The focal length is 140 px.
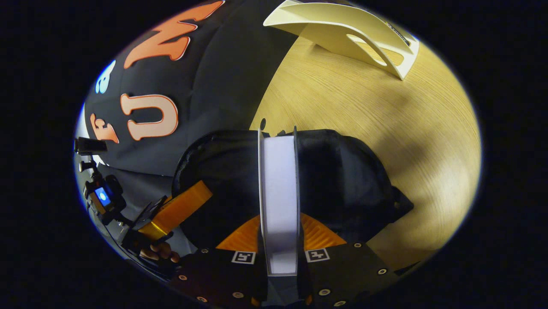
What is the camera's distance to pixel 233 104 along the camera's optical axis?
55.5cm

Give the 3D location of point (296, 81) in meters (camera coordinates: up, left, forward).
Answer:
(0.281, -0.068, 0.376)

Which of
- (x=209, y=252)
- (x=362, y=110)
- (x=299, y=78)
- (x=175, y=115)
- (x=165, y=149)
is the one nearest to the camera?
(x=209, y=252)

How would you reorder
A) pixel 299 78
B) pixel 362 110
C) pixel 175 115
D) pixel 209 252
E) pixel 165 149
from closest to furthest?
pixel 209 252, pixel 362 110, pixel 299 78, pixel 175 115, pixel 165 149

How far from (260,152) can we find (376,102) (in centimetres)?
22.7

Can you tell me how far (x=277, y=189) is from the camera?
118 millimetres

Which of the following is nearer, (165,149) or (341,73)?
(341,73)

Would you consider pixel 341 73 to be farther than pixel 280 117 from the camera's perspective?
No

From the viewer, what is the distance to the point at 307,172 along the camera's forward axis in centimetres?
21.9

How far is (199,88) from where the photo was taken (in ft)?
1.330

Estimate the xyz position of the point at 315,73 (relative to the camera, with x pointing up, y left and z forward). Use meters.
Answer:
(0.266, -0.113, 0.299)

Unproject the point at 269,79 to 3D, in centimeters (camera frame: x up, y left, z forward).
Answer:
(39.1, 2.1, 50.9)

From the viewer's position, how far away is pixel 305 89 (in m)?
0.340

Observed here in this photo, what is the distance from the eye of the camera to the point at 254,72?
1.475 feet

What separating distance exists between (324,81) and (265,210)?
34.3cm

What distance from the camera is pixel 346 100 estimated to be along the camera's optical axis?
233mm

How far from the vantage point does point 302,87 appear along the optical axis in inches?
13.76

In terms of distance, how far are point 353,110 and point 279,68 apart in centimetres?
42.5

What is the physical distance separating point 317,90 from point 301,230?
1.133ft

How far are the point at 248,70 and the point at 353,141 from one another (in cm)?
48.0

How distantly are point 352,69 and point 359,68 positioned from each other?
0.066 ft

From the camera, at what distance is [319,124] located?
30.5 cm
